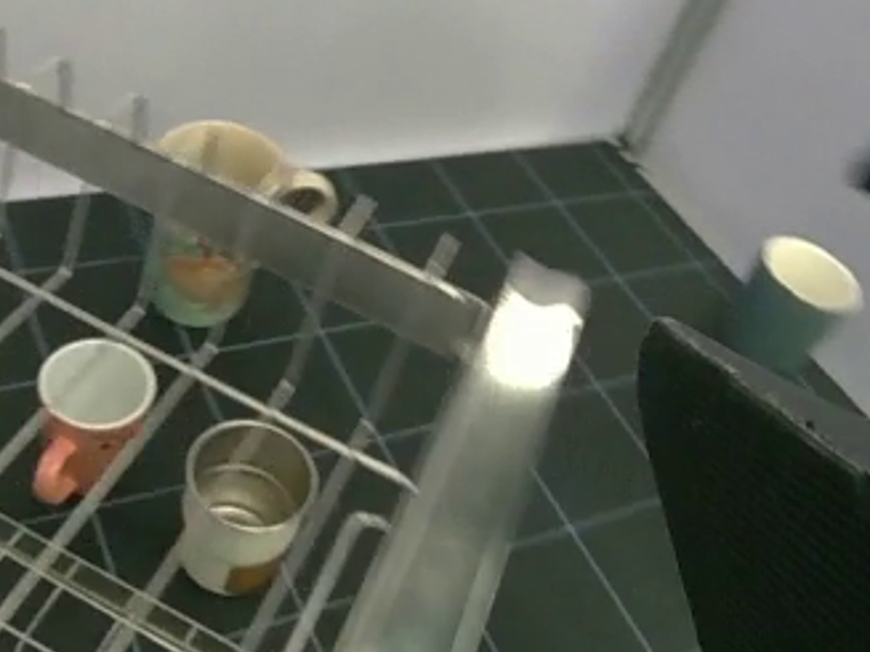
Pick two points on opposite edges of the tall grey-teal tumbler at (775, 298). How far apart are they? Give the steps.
Physical size ≈ 7.4 cm
Edge pixels: (746, 282), (830, 328)
Size in the image = √((830 - 746)² + (328 - 282)²) = 96 px
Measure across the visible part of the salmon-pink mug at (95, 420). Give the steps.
Physical size ≈ 5.9 cm
Edge pixels: (41, 418), (142, 423)
Size in the image = √((142 - 41)² + (423 - 418)²) = 101 px
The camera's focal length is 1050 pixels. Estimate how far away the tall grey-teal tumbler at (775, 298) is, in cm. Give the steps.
Depth = focal length · physical size / size in the image = 1050 · 7.4 / 96 = 80.9 cm
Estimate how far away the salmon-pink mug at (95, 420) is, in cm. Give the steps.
Depth = focal length · physical size / size in the image = 1050 · 5.9 / 101 = 61.3 cm
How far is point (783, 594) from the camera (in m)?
0.10
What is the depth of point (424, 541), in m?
0.21
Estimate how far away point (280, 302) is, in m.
0.85
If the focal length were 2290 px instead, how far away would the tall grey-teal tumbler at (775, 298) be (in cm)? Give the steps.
Depth = focal length · physical size / size in the image = 2290 · 7.4 / 96 = 176.5 cm
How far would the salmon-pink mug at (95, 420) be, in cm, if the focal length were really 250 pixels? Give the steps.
Depth = focal length · physical size / size in the image = 250 · 5.9 / 101 = 14.6 cm
